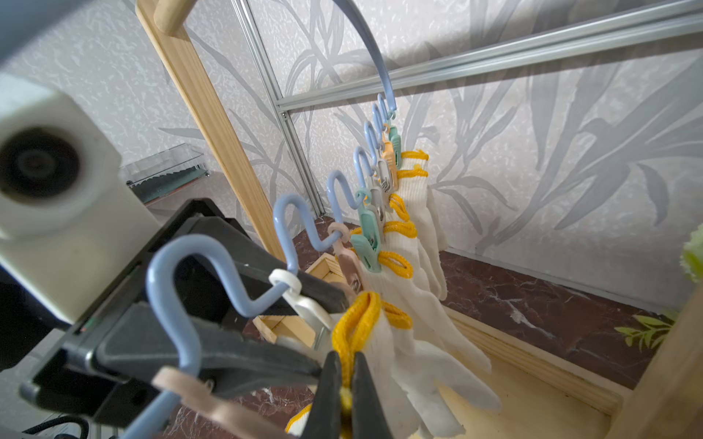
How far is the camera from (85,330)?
0.101m

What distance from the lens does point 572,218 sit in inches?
17.06

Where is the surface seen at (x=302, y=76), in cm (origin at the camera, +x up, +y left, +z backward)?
(37.5, 11.4, -68.6)

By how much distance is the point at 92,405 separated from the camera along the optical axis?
104 mm

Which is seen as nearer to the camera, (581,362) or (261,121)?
(581,362)

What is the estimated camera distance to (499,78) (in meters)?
0.401

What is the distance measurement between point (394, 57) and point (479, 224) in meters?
0.384

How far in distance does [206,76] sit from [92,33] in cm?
36.6

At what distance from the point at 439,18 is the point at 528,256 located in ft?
1.516

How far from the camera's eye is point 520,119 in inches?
16.17

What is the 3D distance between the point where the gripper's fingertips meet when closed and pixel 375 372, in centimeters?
1.6

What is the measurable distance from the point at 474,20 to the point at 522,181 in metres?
0.267

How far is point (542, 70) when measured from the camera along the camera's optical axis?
362 mm

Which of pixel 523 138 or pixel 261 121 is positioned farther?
pixel 261 121

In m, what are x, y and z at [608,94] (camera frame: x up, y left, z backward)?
(0.158, -0.355, -0.331)

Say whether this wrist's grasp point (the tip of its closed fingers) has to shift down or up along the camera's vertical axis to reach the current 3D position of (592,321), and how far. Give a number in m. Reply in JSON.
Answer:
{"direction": "down", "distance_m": 0.103}

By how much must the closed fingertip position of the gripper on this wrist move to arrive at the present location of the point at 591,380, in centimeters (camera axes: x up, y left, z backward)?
(-13.6, -31.0, -21.4)

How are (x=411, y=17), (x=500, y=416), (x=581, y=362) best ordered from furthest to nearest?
(x=411, y=17) → (x=581, y=362) → (x=500, y=416)

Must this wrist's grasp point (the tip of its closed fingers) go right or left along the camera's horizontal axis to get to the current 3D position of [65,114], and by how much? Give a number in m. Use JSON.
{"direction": "left", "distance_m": 0.088}

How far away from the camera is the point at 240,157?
44.1 cm

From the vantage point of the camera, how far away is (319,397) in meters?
0.072

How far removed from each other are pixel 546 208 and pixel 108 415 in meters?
0.598

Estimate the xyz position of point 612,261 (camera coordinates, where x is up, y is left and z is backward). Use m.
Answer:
(-0.065, -0.464, -0.426)

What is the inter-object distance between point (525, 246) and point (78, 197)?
0.641m

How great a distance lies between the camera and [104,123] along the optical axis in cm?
55.4

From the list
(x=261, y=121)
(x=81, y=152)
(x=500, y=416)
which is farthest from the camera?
(x=261, y=121)

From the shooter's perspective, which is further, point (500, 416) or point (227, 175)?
point (227, 175)
